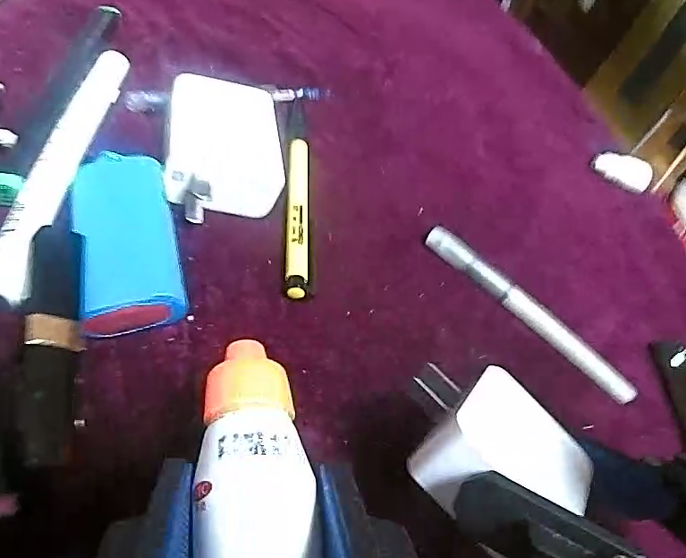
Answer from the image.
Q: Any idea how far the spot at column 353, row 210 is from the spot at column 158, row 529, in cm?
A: about 19.4 centimetres
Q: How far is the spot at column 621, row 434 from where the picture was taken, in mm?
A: about 259 millimetres
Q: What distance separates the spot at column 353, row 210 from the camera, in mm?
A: about 261 millimetres
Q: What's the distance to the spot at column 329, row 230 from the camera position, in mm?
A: about 243 millimetres
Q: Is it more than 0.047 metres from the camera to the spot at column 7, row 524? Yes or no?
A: yes
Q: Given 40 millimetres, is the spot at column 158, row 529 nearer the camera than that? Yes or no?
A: no
